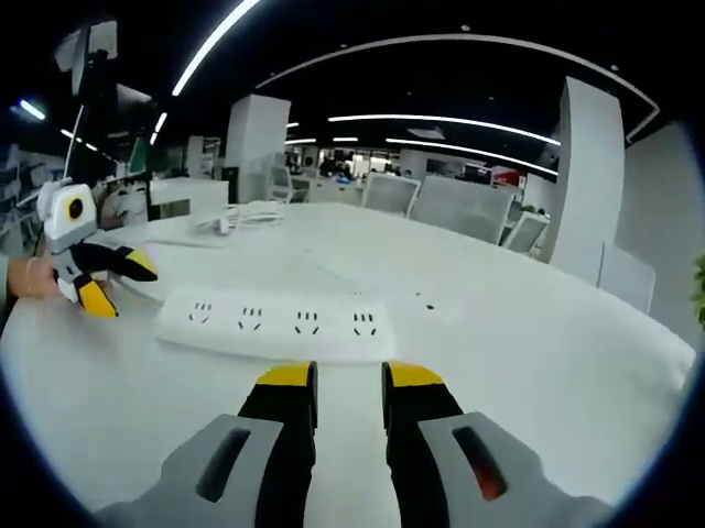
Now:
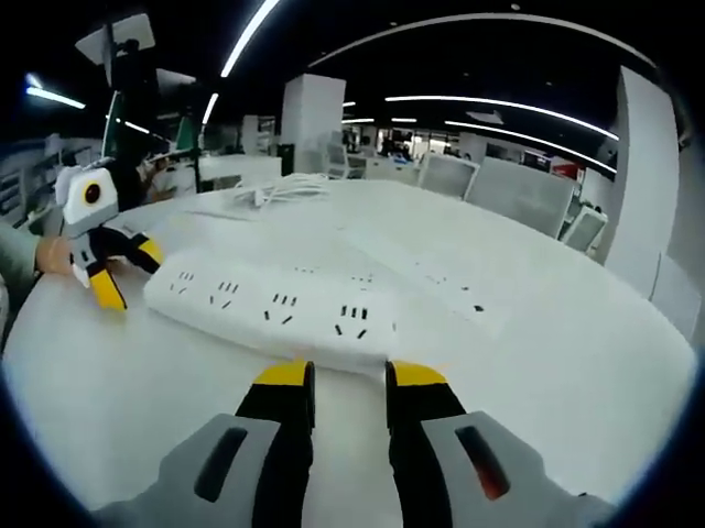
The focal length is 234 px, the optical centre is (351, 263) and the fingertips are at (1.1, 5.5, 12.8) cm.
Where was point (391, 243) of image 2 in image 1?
[353, 263]
